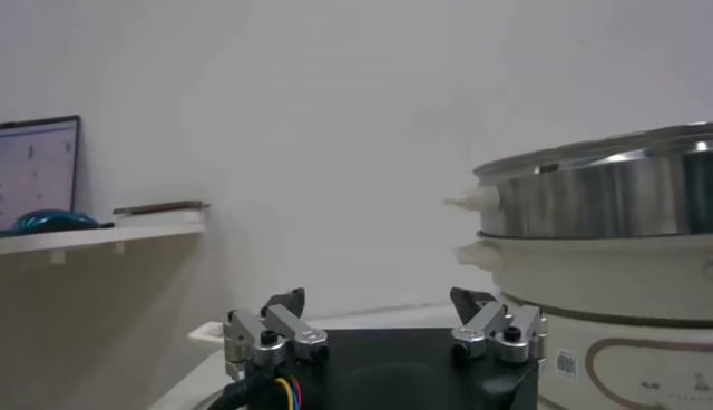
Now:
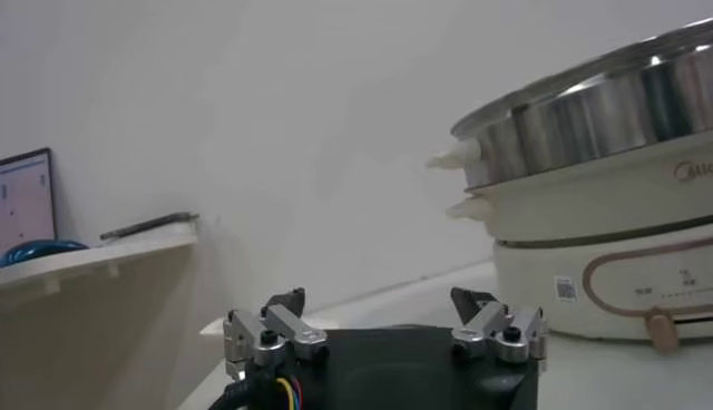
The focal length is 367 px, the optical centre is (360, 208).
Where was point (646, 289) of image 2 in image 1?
[653, 383]
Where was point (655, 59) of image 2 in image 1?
[702, 145]
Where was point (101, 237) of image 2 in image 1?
[114, 212]
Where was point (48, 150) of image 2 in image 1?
[77, 119]
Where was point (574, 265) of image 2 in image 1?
[579, 340]
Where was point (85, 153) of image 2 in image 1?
[112, 127]
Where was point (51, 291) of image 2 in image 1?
[57, 262]
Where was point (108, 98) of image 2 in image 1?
[142, 77]
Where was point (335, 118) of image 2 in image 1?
[361, 131]
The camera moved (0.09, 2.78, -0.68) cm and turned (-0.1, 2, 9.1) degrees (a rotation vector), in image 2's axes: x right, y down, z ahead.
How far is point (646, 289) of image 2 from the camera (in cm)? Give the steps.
Same point in image 1: (653, 383)
Lens distortion: small
Corrected for the turn = (653, 383) rotated by (0.1, -2, -9.1) degrees = (655, 331)
Shift in y = 331 - 289 = 42 px
Pixels from centre = 331 - 208 = 123 px
Depth = (focal length * move down - pixels from centre * move ahead) / shift = (367 * 2.78 - 123 * (-0.68)) / 42 = (1020.26 - (-83.64)) / 42 = 1103.9 / 42 = 26.3 cm
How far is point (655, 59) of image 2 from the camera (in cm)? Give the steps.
Same point in image 1: (702, 145)
Lens distortion: small
Corrected for the turn = (702, 145) rotated by (0.1, -2, -9.1) degrees = (665, 96)
Shift in y = 96 - 59 = 37 px
Pixels from centre = 96 - 208 = -112 px
Depth = (focal length * move down - pixels from centre * move ahead) / shift = (367 * 2.78 - (-112) * (-0.68)) / 37 = (1020.26 - 76.16) / 37 = 944.1 / 37 = 25.5 cm
